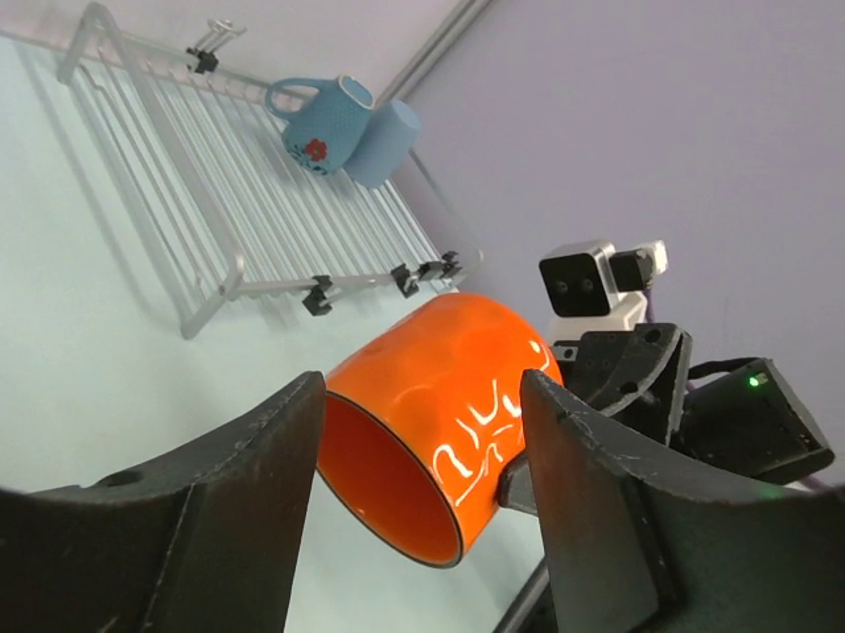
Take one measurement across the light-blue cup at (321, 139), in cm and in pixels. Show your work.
True span ~ 10.5 cm
Edge pixels: (318, 79), (323, 173)
Span in pixels = sqrt((323 - 318)**2 + (173 - 79)**2) = 94 px
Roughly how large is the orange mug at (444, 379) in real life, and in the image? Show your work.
True span ~ 11.3 cm
Edge pixels: (369, 528), (486, 298)
Span in pixels = sqrt((486 - 369)**2 + (528 - 298)**2) = 258 px
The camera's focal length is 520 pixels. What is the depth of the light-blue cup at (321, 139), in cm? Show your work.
Depth = focal length * true span / span in pixels = 520 * 10.5 / 94 = 58.1 cm
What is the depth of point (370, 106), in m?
0.60
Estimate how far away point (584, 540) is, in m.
0.09
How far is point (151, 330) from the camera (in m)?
0.41
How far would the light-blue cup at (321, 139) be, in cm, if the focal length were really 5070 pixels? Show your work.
Depth = focal length * true span / span in pixels = 5070 * 10.5 / 94 = 566.3 cm
